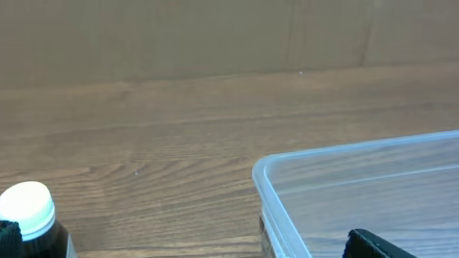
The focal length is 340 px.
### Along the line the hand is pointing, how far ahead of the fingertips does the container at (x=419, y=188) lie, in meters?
0.152

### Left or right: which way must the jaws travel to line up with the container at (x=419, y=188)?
right

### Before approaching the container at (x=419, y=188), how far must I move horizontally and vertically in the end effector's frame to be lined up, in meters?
right: 0.196, down: 0.098

